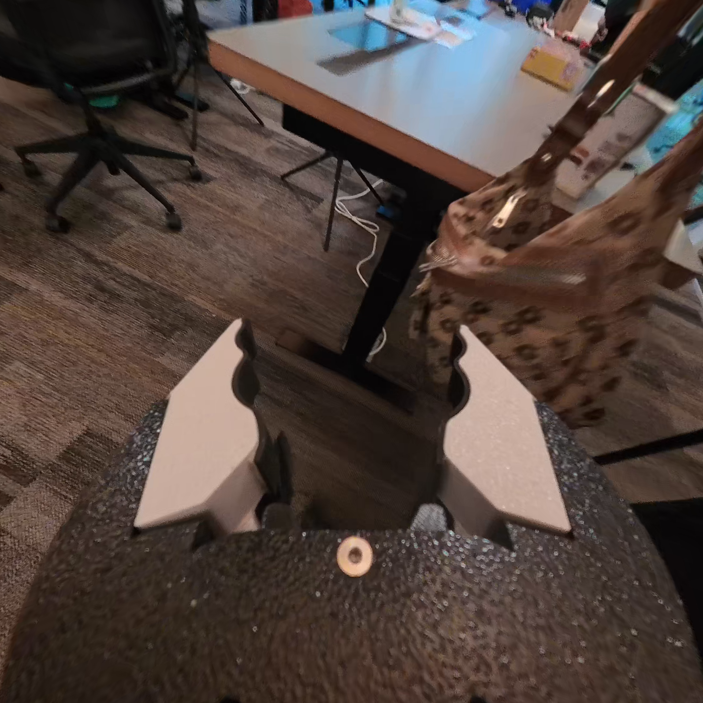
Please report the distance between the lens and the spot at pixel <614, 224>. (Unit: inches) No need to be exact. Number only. 6
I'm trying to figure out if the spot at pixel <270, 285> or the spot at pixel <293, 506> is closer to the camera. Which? spot at pixel <293, 506>
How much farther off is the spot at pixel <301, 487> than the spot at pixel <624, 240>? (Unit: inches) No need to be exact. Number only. 28
